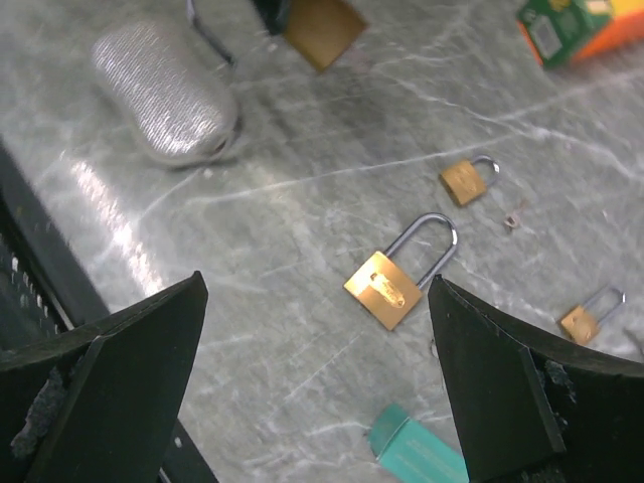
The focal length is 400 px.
hand lateral shift for the green-and-orange carton seen at column 565, row 30 ... 0.227m right
the brass padlock seen at column 380, row 286 distance from fingertips ... 0.199m
the small padlock seen at column 582, row 326 L-R distance from jaws ... 0.235m right
the green-and-orange carton seen at column 565, row 30 ahead of fingertips along the tool axis ... 0.311m
the small padlock seen at column 582, row 326 distance to camera ... 0.357m
